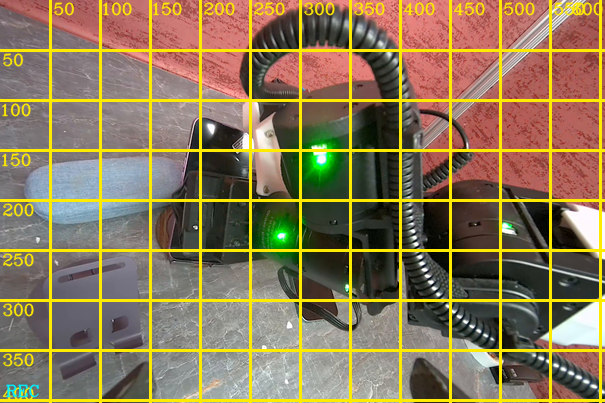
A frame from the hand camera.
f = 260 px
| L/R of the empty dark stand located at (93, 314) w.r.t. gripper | left |
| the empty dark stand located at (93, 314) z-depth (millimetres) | 207 |
